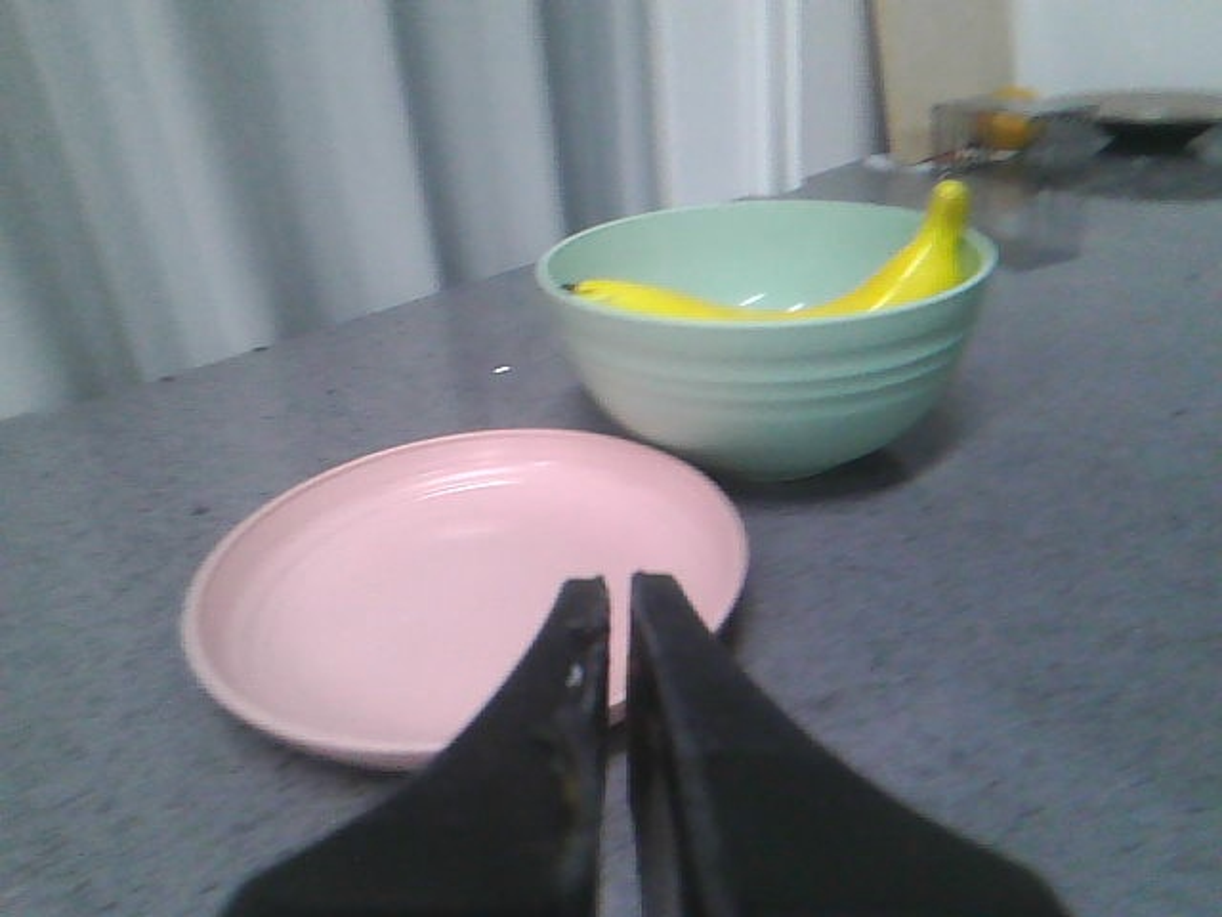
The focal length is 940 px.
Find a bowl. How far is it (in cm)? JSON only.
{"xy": [760, 400], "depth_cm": 34.7}
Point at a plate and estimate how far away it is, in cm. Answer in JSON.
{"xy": [367, 610], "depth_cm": 35.4}
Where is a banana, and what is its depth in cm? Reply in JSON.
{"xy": [927, 266], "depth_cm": 41.0}
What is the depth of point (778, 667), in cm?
31.5
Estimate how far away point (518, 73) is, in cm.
72.8
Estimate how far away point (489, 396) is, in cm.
53.5
